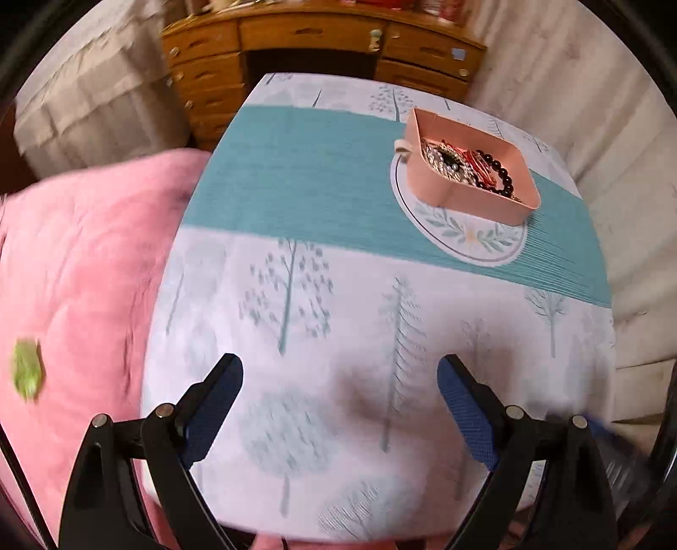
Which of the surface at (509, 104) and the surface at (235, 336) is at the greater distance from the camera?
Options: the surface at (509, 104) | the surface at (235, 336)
the surface at (509, 104)
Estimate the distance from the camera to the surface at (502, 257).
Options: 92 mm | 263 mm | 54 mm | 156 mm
263 mm
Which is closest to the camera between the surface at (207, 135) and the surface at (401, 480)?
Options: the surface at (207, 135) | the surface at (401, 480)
the surface at (401, 480)
